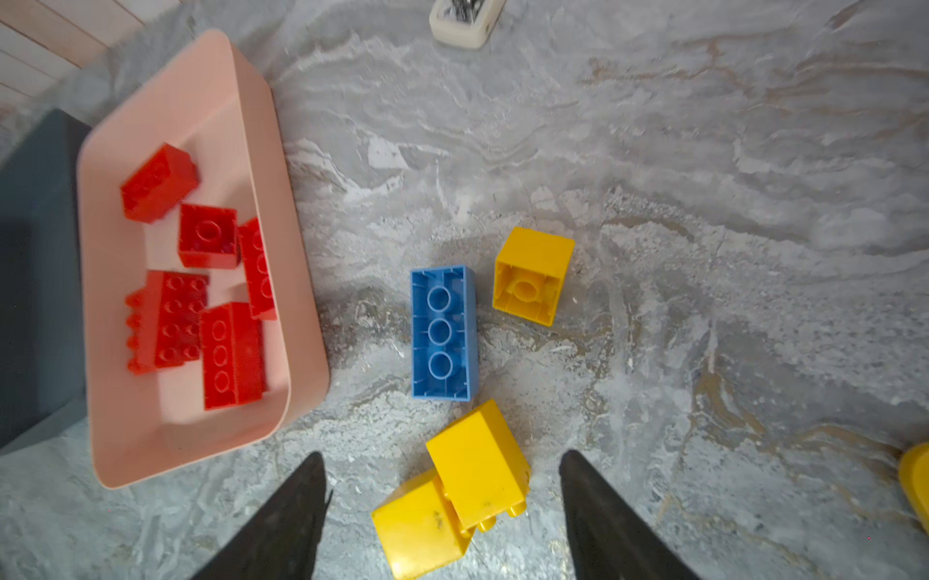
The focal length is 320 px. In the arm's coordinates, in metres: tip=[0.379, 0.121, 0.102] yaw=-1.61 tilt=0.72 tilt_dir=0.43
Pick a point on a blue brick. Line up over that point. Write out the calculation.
Blue brick: at (443, 286)
Spot straight below the gripper: (485, 422)
Gap right in the picture ≈ -0.023 m
Gap up in the picture ≈ 0.061 m
Picture right, in the arm's axes = (cos(yaw), sin(yaw)) = (cos(-1.61), sin(-1.61)) = (-0.039, -0.999)
Picture up, in the arm's axes = (-sin(yaw), cos(yaw)) = (0.999, -0.039)
Move = gap right * picture right + gap up * picture up = -0.023 * (-0.039, -0.999) + 0.061 * (0.999, -0.039) = (0.062, 0.021) m
New position = tip + move = (0.379, 0.121) + (0.062, 0.021) = (0.441, 0.142) m
Length of the move = sqrt(0.062^2 + 0.021^2) = 0.065 m
Lined up already (within 0.02 m)? 0.065 >= 0.02, so no
